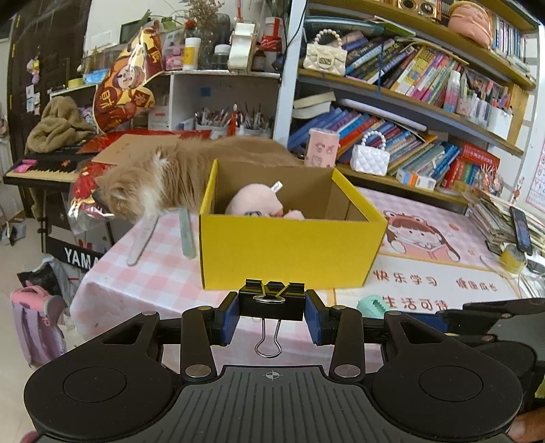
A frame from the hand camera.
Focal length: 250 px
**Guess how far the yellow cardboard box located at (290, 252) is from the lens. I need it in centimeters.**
31.1cm

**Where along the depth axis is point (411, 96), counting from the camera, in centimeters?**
66.2cm

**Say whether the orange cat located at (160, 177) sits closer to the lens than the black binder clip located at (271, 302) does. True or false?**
False

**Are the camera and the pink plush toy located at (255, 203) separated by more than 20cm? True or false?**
True

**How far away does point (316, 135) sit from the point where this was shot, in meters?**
0.611m

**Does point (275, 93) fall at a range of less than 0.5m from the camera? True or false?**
False

